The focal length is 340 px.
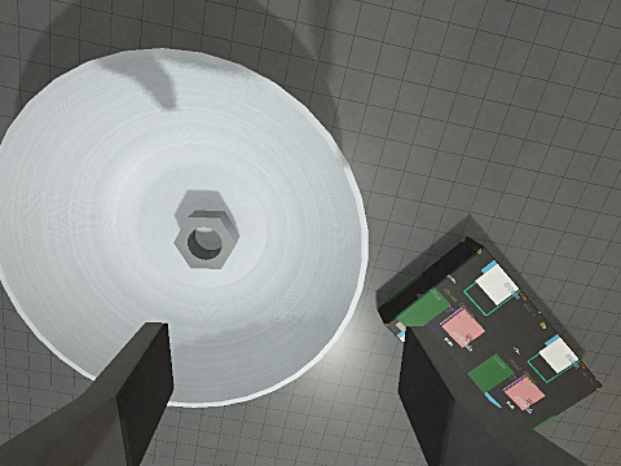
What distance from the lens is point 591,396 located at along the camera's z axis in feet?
0.907

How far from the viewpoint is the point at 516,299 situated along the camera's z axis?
22.1cm

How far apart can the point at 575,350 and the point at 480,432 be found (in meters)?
0.257

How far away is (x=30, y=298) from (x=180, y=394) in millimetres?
98

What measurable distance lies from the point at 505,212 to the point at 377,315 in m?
0.107

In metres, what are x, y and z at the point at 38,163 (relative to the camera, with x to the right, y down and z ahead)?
(-0.137, -0.035, 0.160)

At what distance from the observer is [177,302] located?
222 millimetres

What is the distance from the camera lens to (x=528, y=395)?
0.245 meters

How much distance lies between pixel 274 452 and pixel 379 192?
22.6cm

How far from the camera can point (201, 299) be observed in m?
0.224

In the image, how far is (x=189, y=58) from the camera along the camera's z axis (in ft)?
0.458

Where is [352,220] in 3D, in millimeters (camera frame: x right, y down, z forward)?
(20, -6, 172)

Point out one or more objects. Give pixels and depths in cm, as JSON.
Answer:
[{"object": "bowl", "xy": [127, 202], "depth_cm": 20.1}, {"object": "box", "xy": [493, 334], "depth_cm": 22.8}, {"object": "nut", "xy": [197, 250], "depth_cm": 20.6}]

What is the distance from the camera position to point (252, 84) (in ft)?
0.484

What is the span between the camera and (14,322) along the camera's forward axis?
0.226 m
